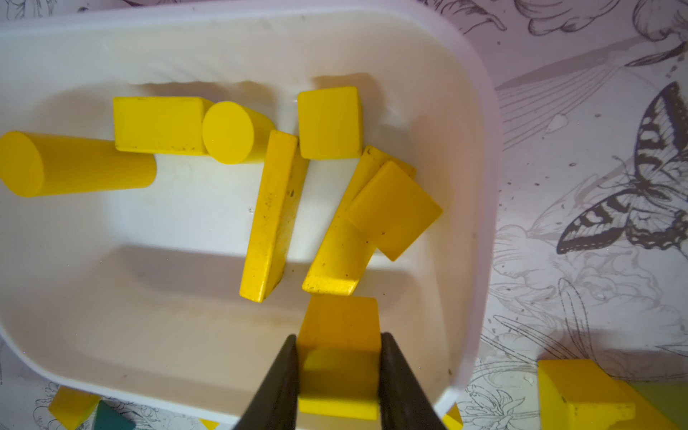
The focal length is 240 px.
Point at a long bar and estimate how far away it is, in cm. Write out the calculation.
Position in the image: (275, 212)
Edges: (258, 302), (292, 135)
Span in pixels = √((292 − 258)² + (302 − 135)²) = 170 px
Physical span ≈ 9.0 cm
Depth = focal length × physical span / span in pixels = 240 × 9.0 / 170 = 12.7 cm
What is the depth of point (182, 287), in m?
0.182
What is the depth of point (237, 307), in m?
0.173
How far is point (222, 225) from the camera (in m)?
0.170
